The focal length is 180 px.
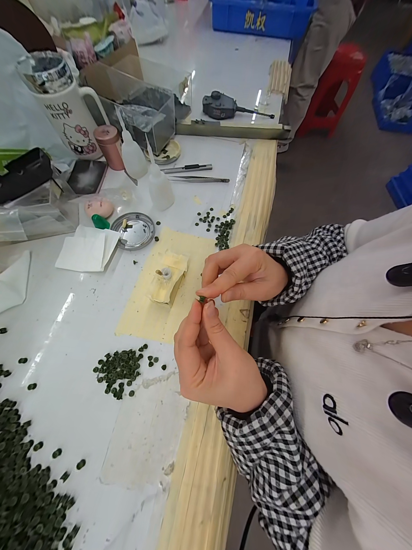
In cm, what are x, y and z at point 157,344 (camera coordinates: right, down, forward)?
(-7.2, 10.5, 26.4)

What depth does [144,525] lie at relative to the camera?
7.67 inches

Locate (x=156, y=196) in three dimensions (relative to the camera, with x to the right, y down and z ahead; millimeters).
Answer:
(-96, -152, 339)

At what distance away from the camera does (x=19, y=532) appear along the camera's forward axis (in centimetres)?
18.0

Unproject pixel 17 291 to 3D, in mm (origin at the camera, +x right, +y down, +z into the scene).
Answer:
(-296, 26, 275)

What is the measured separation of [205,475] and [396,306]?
10.76 inches

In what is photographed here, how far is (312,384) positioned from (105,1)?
3.702 ft

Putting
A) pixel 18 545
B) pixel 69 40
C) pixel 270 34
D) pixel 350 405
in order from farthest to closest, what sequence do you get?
pixel 270 34 > pixel 69 40 > pixel 18 545 > pixel 350 405

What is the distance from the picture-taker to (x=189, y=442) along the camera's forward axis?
22.0cm

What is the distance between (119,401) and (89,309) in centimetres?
14.2

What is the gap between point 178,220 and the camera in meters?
0.349

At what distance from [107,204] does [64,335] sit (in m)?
0.232

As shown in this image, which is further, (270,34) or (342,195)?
(342,195)

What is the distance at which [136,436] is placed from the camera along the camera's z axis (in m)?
0.224

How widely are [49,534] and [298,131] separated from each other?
2185mm

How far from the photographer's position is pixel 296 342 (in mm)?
226

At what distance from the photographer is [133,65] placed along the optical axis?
45.4cm

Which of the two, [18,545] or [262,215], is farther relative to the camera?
[262,215]

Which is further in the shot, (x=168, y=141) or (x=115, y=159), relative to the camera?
(x=168, y=141)

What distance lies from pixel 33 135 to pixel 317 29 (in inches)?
61.95

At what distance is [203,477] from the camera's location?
206 mm

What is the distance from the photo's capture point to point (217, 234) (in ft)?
1.100

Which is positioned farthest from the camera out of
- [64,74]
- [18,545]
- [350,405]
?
[64,74]
